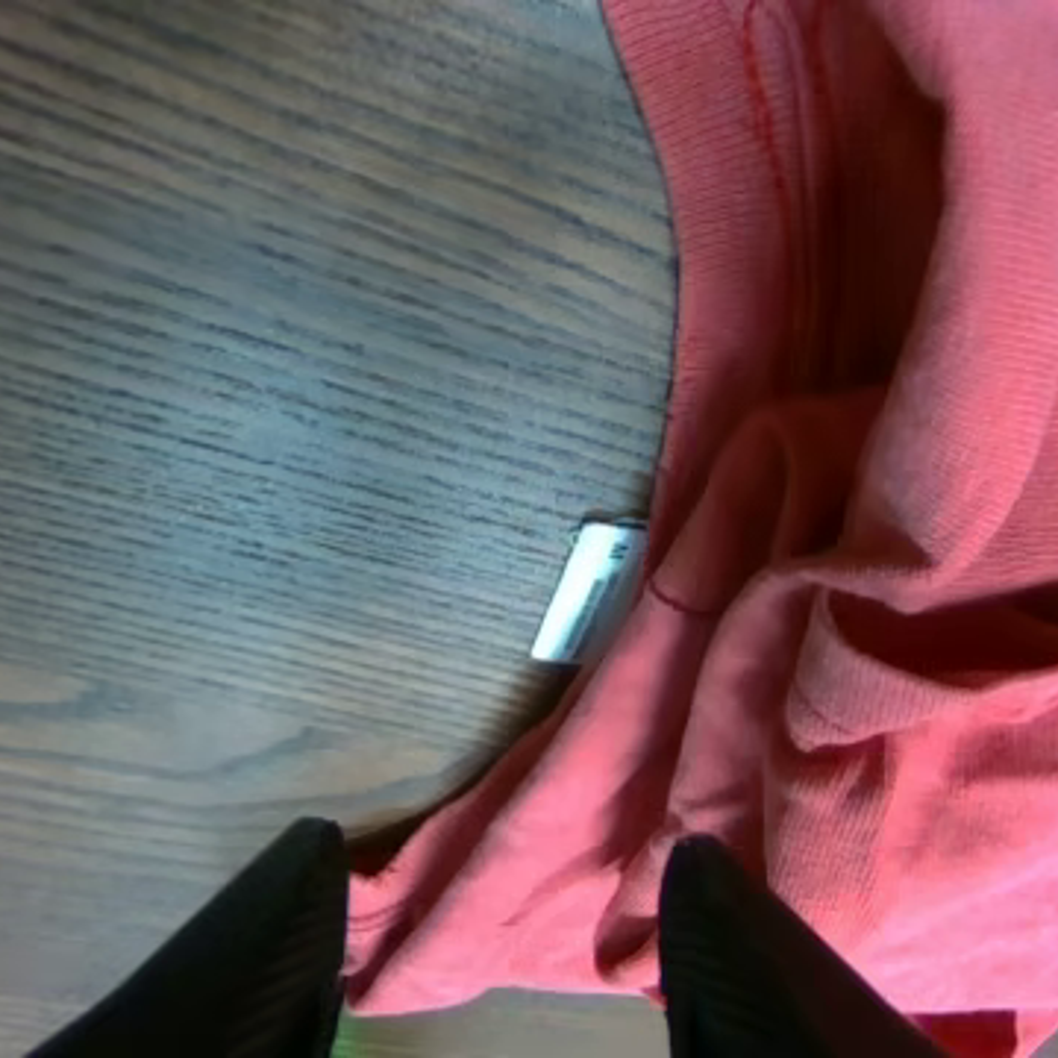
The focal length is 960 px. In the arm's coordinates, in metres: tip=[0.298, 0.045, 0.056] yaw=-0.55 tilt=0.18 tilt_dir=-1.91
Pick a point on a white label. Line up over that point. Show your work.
White label: at (598, 586)
Spot straight below the gripper: (491, 494)
Gap right in the image ~ 0.018 m
Gap up in the image ~ -0.018 m
Image right, in the arm's axes = (cos(yaw), sin(yaw)) = (cos(-0.55), sin(-0.55)) = (0.853, -0.523)
Image up, in the arm's axes = (-sin(yaw), cos(yaw)) = (0.523, 0.853)
Move = gap right * image right + gap up * image up = 0.018 * (0.853, -0.523) + (-0.018) * (0.523, 0.853) = (0.006, -0.025) m
New position = tip + move = (0.298, 0.045) + (0.006, -0.025) = (0.304, 0.020) m
Length of the move = sqrt(0.006**2 + (-0.025)**2) = 0.026 m
Lined up before moving (within 0.02 m)? 0.026 >= 0.02, so no
